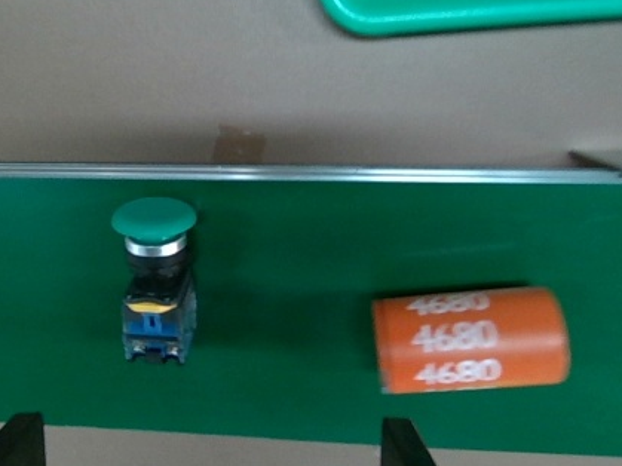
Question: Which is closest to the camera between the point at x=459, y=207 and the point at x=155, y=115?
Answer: The point at x=459, y=207.

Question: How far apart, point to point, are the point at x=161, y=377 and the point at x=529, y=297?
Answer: Approximately 19.1 centimetres.

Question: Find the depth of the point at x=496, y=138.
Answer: Approximately 33.7 centimetres.

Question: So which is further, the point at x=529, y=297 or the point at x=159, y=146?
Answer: The point at x=159, y=146.

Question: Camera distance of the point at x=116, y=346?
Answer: Approximately 30.3 centimetres.

